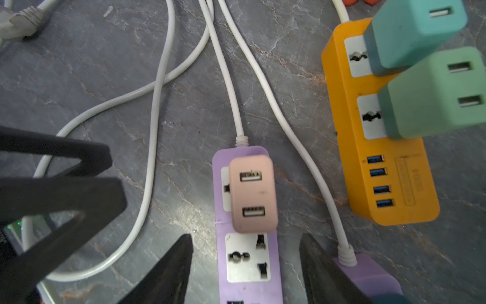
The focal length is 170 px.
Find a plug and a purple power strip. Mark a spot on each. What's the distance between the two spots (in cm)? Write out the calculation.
Plug: pixel (252, 179), depth ≈ 9.7 cm
Purple power strip: pixel (254, 292), depth ≈ 13.1 cm
Gap in the image plane ≈ 8.8 cm
Depth gap = 13.1 - 9.7 = 3.4 cm
Straight-line distance = √(gap in the image plane² + depth gap²) = √(8.8² + 3.4²) = 9.4 cm
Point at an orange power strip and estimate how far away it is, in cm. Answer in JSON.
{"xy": [392, 193], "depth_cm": 12.9}
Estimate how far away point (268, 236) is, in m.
0.135
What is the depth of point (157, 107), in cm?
18.4
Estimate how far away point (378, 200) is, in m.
0.130
